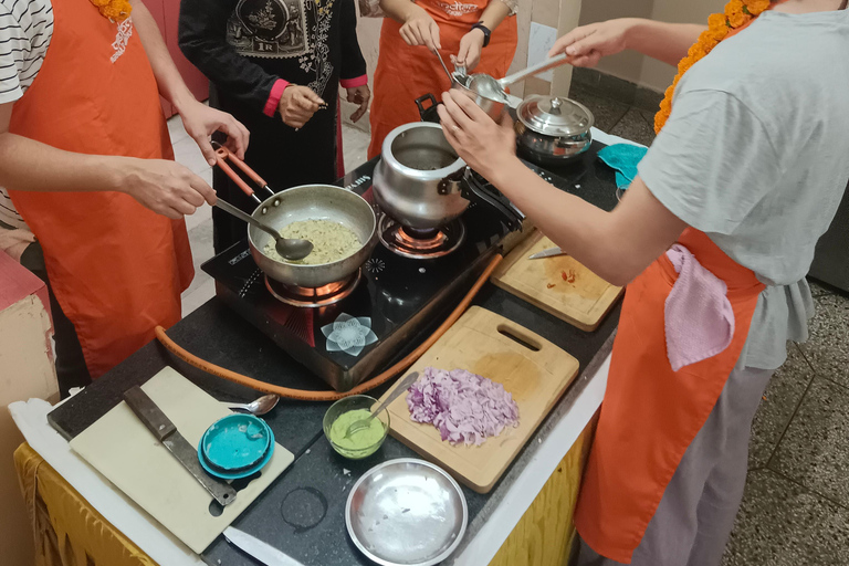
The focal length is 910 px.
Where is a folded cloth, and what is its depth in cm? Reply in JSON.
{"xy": [695, 312], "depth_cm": 155.4}
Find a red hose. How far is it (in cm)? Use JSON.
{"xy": [332, 394], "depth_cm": 160.1}
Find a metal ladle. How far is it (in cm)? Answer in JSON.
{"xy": [507, 81], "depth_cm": 189.3}
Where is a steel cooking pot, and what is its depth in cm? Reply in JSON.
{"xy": [299, 211], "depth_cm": 177.8}
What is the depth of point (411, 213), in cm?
171.1
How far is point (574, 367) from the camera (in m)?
1.68
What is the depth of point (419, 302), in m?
1.69
